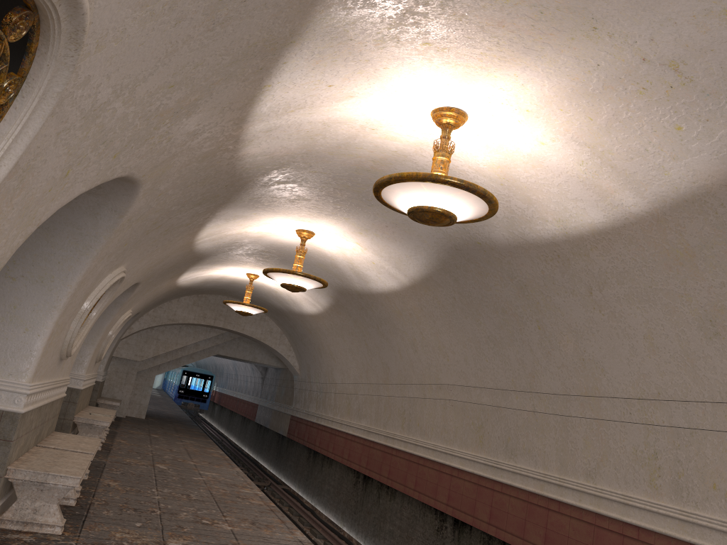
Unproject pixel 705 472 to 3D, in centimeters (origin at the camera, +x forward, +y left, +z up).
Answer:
(538, -292, -171)

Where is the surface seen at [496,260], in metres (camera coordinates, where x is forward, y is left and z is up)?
(7.31, -1.55, 0.14)

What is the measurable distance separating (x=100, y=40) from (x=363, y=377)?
11754mm

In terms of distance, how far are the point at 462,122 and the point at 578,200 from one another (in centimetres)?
132

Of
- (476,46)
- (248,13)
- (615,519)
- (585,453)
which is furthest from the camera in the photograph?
(585,453)

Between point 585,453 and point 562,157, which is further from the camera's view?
point 585,453

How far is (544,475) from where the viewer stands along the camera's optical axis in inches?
291

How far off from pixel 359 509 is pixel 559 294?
7891 millimetres

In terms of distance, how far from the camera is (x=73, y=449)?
23.5 ft

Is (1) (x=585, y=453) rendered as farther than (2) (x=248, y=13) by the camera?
Yes

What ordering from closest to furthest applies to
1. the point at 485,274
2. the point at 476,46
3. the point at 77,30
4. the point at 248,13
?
the point at 77,30 → the point at 248,13 → the point at 476,46 → the point at 485,274

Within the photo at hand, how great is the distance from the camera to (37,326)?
5.57m

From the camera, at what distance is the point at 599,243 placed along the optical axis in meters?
5.80

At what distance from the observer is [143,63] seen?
9.32ft

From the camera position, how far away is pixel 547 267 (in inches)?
262

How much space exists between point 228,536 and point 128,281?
3.96 meters

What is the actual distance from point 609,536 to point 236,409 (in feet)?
83.7

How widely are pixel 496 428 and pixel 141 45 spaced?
718cm

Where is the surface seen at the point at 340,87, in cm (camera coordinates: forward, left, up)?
(464, 17, 136)

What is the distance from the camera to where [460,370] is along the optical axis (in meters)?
9.44

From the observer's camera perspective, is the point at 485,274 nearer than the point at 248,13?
No

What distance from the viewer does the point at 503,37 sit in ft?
13.2

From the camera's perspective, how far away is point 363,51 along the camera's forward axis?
13.5ft
